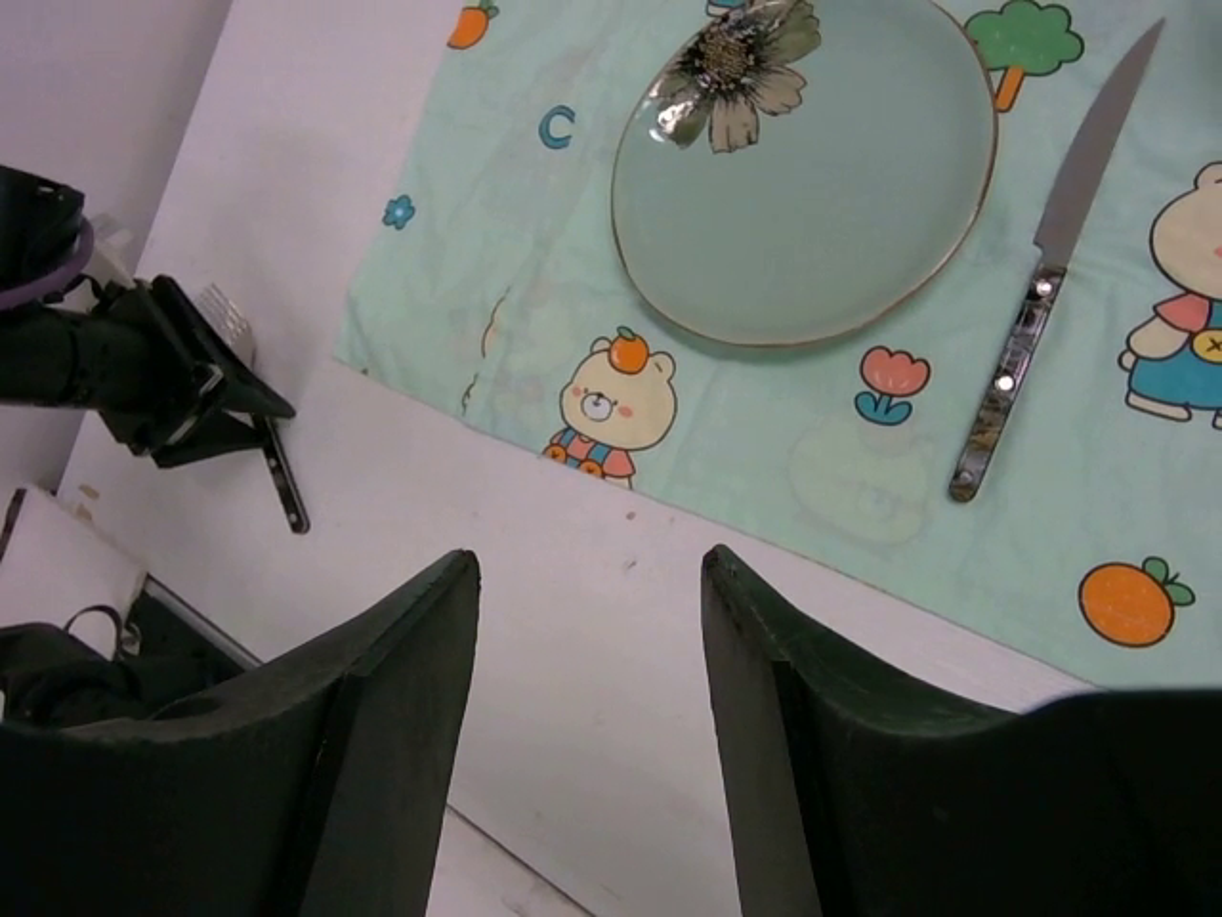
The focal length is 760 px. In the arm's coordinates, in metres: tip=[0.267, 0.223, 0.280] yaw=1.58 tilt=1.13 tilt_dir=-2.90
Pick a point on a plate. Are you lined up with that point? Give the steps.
Plate: pixel (804, 161)
Going straight down, the gripper lands at: (833, 594)
Gap right in the picture ≈ 0.004 m
Gap up in the picture ≈ 0.225 m
Picture right, in the arm's axes = (cos(yaw), sin(yaw)) = (cos(1.58), sin(1.58)) = (-0.009, 1.000)
Picture up, in the arm's axes = (-sin(yaw), cos(yaw)) = (-1.000, -0.009)
Move = gap right × picture right + gap up × picture up = 0.004 × (-0.009, 1.000) + 0.225 × (-1.000, -0.009) = (-0.225, 0.002) m
Goal = tip + move = (0.267, 0.223) + (-0.225, 0.002) = (0.042, 0.225) m
Length of the move = √((-0.225)² + 0.002²) = 0.225 m
Lined up (within 0.02 m)? 0.225 ≥ 0.02, so no
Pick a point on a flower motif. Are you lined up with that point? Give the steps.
Flower motif: pixel (728, 77)
Going straight down, the gripper lands at: (833, 594)
Gap right in the picture ≈ -0.032 m
Gap up in the picture ≈ 0.285 m
Picture right, in the arm's axes = (cos(yaw), sin(yaw)) = (cos(1.58), sin(1.58)) = (-0.009, 1.000)
Picture up, in the arm's axes = (-sin(yaw), cos(yaw)) = (-1.000, -0.009)
Move = gap right × picture right + gap up × picture up = -0.032 × (-0.009, 1.000) + 0.285 × (-1.000, -0.009) = (-0.285, -0.035) m
Goal = tip + move = (0.267, 0.223) + (-0.285, -0.035) = (-0.018, 0.188) m
Length of the move = √((-0.285)² + (-0.035)²) = 0.287 m
Lined up (within 0.02 m)? 0.287 ≥ 0.02, so no
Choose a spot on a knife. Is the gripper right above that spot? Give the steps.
Knife: pixel (1083, 167)
Going straight down, the gripper lands at: (833, 594)
Gap right in the picture ≈ 0.129 m
Gap up in the picture ≈ 0.190 m
Picture right, in the arm's axes = (cos(yaw), sin(yaw)) = (cos(1.58), sin(1.58)) = (-0.009, 1.000)
Picture up, in the arm's axes = (-sin(yaw), cos(yaw)) = (-1.000, -0.009)
Move = gap right × picture right + gap up × picture up = 0.129 × (-0.009, 1.000) + 0.190 × (-1.000, -0.009) = (-0.191, 0.127) m
Goal = tip + move = (0.267, 0.223) + (-0.191, 0.127) = (0.076, 0.350) m
Length of the move = √((-0.191)² + 0.127²) = 0.229 m
Lined up (within 0.02 m)? 0.229 ≥ 0.02, so no
